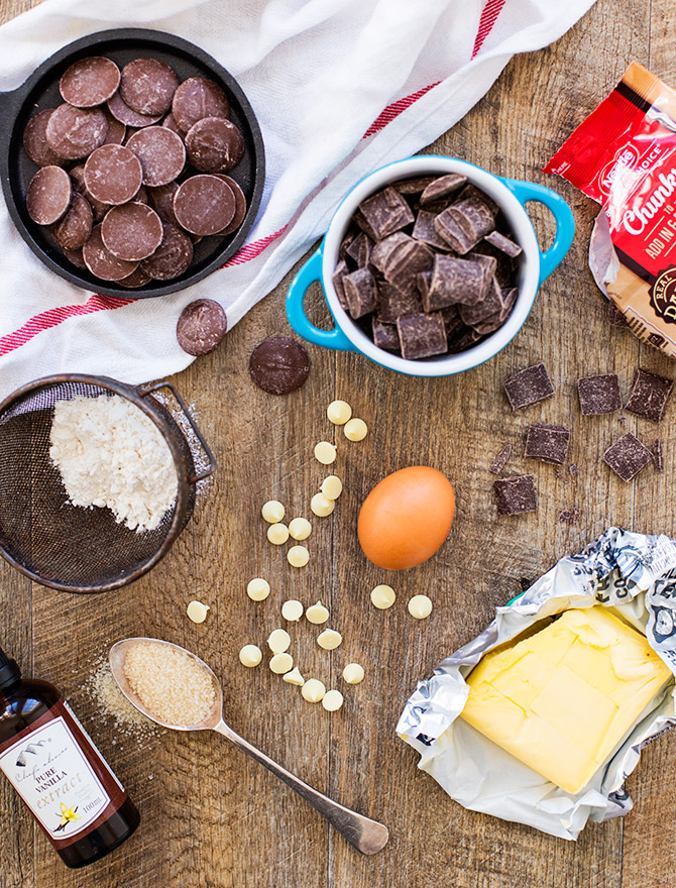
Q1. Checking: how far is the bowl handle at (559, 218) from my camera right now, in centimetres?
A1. 47.9 centimetres

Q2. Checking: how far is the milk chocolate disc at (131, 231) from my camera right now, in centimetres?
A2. 49.8 centimetres

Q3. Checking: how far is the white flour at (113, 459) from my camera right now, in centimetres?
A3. 51.3 centimetres

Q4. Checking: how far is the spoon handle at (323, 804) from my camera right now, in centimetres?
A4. 54.2 centimetres

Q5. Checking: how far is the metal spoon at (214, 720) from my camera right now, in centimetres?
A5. 54.1 centimetres

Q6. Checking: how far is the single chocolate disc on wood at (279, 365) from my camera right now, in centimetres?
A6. 53.4 centimetres

